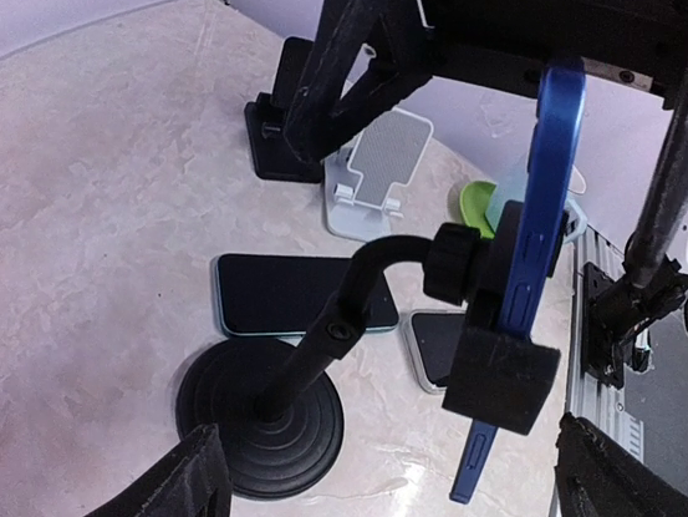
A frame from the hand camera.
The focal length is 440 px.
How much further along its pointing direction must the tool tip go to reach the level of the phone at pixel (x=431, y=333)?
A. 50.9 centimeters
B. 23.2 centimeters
B

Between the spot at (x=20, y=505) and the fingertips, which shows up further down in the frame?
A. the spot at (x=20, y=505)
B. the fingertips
A

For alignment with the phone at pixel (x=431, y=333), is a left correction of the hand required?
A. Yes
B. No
B

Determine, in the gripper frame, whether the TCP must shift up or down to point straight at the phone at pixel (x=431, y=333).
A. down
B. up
A

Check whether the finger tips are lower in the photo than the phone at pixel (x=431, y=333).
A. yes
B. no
A

